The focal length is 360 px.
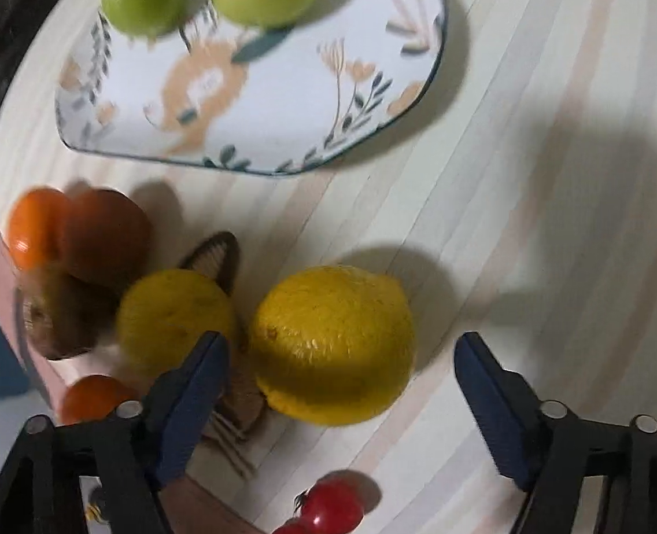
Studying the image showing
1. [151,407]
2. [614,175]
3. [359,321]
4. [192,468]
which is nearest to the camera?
[151,407]

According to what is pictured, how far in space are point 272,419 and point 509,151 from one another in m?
0.180

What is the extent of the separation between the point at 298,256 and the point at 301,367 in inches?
2.83

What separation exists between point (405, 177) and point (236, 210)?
0.088 m

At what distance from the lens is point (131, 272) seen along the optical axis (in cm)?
18.0

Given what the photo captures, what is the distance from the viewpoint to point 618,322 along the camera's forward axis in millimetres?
133

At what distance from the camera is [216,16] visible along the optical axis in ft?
0.598

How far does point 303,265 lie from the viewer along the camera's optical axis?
17.3 centimetres

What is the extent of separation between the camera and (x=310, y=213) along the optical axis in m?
0.172

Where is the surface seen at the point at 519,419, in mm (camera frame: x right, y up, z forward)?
(43, -35, 68)

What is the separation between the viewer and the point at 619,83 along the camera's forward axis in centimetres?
12.9

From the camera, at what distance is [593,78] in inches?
5.26

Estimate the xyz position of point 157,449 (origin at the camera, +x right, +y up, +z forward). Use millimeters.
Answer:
(-38, -41, 65)

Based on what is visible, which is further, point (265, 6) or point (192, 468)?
point (192, 468)

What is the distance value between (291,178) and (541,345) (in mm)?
147

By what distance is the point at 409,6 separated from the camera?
141 millimetres

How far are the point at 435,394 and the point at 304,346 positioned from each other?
0.263 ft

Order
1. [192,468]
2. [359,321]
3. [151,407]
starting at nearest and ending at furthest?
1. [151,407]
2. [359,321]
3. [192,468]

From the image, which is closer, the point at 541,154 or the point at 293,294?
the point at 293,294

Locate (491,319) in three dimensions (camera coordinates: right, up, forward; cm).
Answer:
(7.4, -2.5, 15.1)

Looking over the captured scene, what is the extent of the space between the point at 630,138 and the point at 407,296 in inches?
5.89

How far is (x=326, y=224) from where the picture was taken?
170 mm

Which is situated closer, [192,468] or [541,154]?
[541,154]
